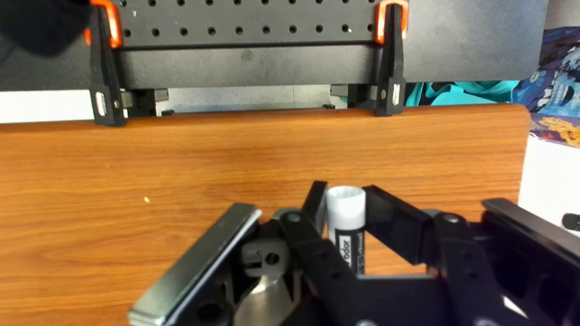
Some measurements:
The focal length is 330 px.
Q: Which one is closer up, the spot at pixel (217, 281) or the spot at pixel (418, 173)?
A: the spot at pixel (217, 281)
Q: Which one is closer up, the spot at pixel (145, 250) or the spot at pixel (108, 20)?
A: the spot at pixel (108, 20)
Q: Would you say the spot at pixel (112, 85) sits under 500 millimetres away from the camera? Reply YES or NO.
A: YES
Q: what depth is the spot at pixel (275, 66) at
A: 333 millimetres
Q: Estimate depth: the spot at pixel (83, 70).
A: 316 millimetres
